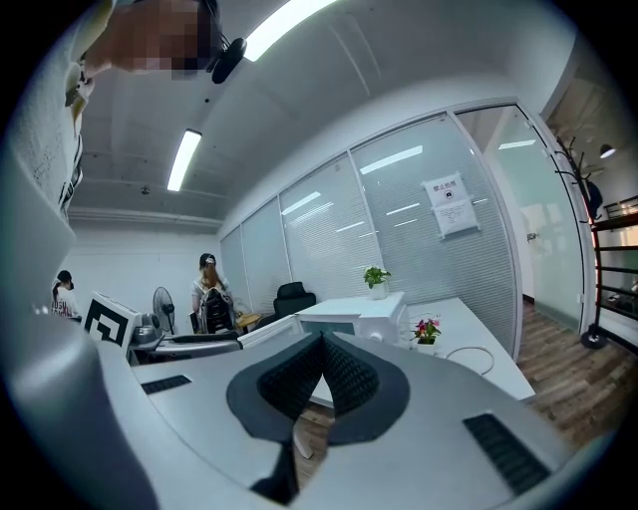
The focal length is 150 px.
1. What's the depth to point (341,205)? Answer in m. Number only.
1.532
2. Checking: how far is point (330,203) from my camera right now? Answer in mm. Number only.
1608
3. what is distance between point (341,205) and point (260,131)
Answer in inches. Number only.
85.2
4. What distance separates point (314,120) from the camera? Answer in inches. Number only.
67.6
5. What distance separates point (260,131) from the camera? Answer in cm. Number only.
210.1
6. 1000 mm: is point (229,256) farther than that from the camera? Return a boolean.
True
